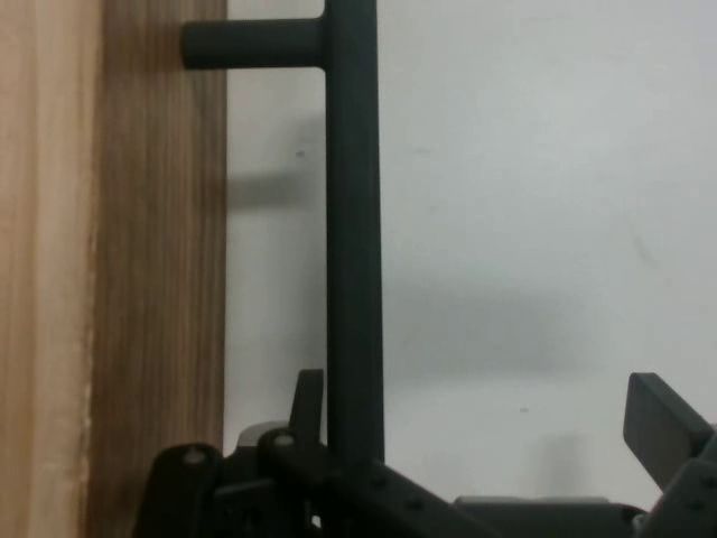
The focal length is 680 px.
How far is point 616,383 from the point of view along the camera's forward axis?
0.765 feet

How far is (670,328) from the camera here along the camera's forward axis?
236 mm

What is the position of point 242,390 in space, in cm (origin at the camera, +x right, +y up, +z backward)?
(-4.1, -4.3, -23.7)

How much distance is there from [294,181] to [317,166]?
10 millimetres

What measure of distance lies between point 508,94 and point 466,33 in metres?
0.028

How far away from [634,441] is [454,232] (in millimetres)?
99

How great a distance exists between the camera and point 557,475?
0.230 m

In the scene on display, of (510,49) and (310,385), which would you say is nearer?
(310,385)

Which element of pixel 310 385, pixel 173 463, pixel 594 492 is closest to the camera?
pixel 173 463

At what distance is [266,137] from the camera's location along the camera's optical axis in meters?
0.250

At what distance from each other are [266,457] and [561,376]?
0.139m

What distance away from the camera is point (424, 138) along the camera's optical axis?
24.7 cm

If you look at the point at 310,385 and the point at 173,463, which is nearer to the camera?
the point at 173,463

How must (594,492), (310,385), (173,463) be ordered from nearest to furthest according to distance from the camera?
(173,463) → (310,385) → (594,492)

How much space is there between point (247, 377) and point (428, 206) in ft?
0.290

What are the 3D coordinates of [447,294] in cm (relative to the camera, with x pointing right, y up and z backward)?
(3.1, -0.9, -24.0)

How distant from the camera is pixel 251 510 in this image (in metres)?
0.120

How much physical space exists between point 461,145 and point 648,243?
7.4 centimetres

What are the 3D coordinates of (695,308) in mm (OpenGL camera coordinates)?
(116, -14, -236)

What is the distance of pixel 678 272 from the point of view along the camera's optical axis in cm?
23.8

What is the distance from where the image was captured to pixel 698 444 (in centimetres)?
13.7

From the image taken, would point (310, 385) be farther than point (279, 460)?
Yes

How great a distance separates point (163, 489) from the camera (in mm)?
112
